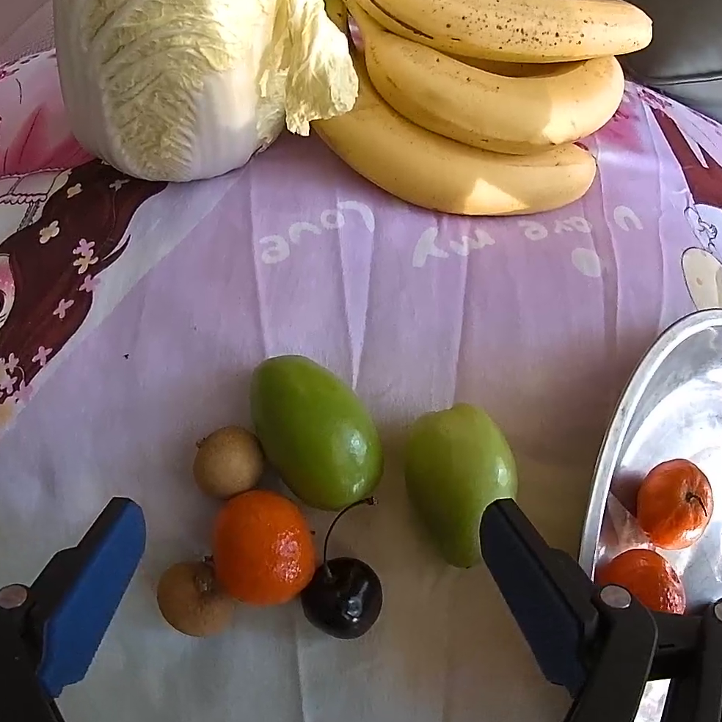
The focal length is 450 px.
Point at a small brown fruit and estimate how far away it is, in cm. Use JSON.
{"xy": [228, 464], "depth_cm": 14.2}
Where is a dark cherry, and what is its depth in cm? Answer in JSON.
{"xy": [342, 596], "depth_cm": 13.0}
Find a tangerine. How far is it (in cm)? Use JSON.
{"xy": [265, 553], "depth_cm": 12.6}
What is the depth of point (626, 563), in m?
0.12
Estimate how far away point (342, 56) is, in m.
0.12
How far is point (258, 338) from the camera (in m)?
0.17
